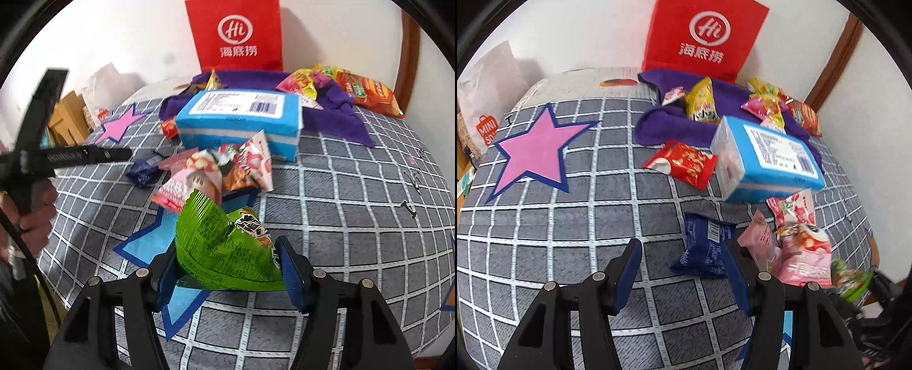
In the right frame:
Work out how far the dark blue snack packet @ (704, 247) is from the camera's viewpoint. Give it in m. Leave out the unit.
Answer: 0.137
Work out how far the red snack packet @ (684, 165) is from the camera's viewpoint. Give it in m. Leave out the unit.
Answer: 0.178
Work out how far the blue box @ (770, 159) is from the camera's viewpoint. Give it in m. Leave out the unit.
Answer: 0.164
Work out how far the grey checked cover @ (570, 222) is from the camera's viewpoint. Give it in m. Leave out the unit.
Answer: 0.137
